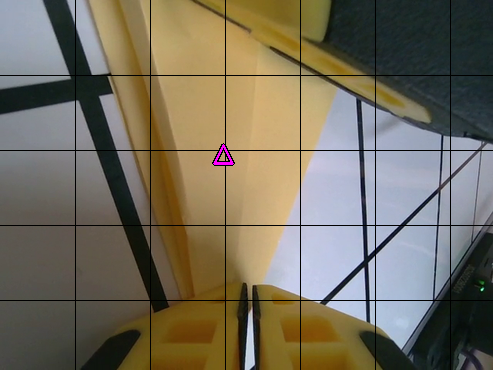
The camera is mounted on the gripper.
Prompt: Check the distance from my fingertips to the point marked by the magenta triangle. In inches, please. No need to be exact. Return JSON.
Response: {"result_in": 2}

